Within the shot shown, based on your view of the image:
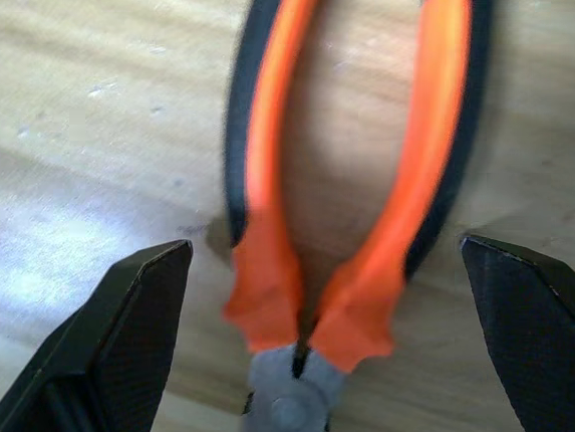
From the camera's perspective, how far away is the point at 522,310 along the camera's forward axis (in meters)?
0.076

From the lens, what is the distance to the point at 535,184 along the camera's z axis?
9.7cm

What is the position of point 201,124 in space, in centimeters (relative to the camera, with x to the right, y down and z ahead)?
(-2.2, -2.4, 10.3)

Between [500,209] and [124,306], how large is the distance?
8.9cm

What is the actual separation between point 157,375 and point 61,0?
0.095 m

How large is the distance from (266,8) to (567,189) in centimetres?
8.4

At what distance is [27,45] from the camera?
103 mm

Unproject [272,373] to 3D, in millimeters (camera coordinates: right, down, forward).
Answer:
(-3, 37, 92)

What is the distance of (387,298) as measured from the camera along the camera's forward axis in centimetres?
8.9

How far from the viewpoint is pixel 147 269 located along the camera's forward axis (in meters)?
0.075

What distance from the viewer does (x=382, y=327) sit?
9.1 centimetres

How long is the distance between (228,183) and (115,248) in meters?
0.046

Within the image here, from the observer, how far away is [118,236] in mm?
112

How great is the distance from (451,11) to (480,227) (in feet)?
0.168

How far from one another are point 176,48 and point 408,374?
0.354 ft

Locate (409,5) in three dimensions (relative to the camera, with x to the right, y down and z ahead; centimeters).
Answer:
(2.8, -4.8, 8.8)

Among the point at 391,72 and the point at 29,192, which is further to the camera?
the point at 29,192

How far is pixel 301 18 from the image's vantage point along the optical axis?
0.081m

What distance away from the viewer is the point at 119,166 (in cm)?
10.8

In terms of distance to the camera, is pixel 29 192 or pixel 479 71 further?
pixel 29 192
